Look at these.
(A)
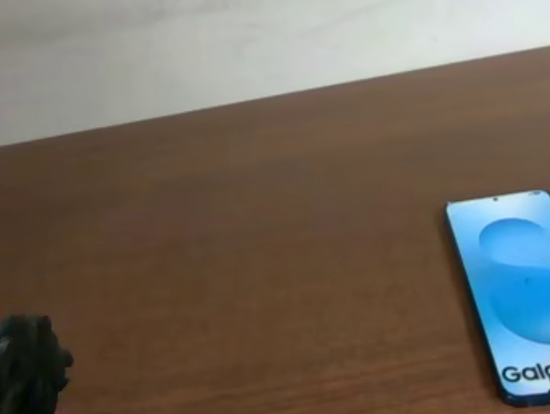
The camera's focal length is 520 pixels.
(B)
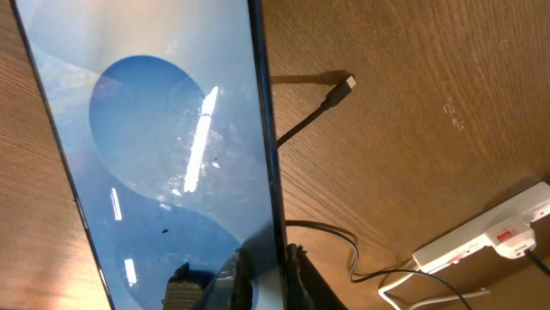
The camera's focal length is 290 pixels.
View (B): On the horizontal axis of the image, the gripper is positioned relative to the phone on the right.
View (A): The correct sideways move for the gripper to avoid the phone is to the left.
